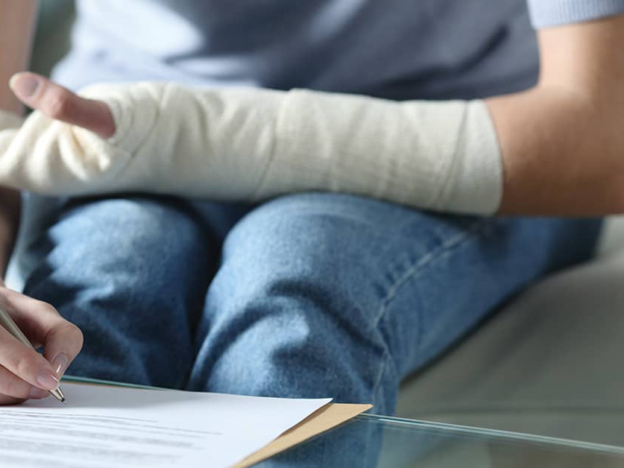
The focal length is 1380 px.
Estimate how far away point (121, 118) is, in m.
0.779
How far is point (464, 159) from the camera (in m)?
0.815
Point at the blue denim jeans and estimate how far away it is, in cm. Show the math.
Location: (284, 291)
Edge pixels: (24, 291), (588, 255)
Span in pixels = sqrt((588 - 24)^2 + (291 - 255)^2) = 565 px
Actual span ≈ 31.5 cm
Distance from the camera = focal length * actual span / span in pixels = 1380 * 31.5 / 565 = 76.9 cm
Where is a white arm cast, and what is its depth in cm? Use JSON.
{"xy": [245, 150], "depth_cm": 80.4}
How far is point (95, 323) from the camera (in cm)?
73.0
